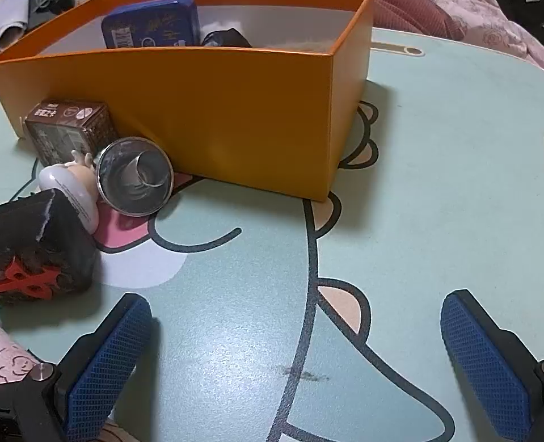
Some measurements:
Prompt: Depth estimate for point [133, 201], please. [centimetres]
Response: 14.5 centimetres

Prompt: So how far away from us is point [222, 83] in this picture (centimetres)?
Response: 12.0 centimetres

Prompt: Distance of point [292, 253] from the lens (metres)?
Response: 0.134 metres

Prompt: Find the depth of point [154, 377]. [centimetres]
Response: 10.5 centimetres

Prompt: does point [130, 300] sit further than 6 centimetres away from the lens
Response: yes

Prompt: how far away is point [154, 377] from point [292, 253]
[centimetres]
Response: 6.9 centimetres

